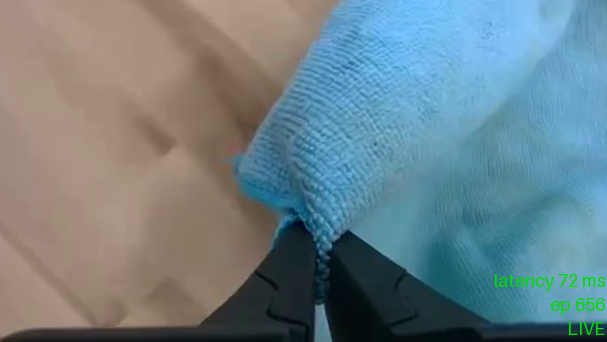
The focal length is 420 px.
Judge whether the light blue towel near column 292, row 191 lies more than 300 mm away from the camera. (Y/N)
N
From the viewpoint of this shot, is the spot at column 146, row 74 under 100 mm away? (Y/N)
N
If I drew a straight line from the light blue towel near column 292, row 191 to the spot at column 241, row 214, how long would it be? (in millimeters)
Roughly 96 mm
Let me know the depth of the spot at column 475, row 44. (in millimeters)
Roughly 168 mm
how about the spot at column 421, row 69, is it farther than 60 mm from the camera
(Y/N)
Y
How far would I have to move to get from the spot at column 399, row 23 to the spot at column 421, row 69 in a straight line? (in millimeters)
Roughly 18 mm
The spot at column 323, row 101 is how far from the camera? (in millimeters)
Roughly 124 mm
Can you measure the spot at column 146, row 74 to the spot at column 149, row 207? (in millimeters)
Roughly 64 mm
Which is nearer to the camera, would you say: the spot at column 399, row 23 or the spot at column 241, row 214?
The spot at column 399, row 23
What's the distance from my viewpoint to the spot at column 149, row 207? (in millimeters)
Roughly 197 mm
